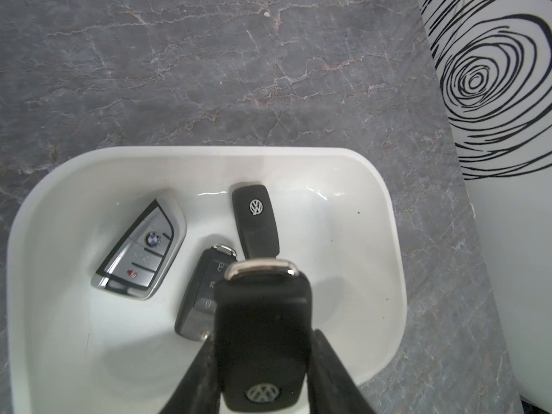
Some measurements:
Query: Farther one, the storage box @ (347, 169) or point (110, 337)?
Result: the storage box @ (347, 169)
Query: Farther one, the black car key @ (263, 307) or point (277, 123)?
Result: point (277, 123)
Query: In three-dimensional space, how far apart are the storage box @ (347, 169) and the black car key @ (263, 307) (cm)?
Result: 16.2 cm
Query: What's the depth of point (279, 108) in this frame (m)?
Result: 0.245 m
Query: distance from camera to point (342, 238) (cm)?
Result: 24.5 cm
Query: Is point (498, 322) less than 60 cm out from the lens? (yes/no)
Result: yes
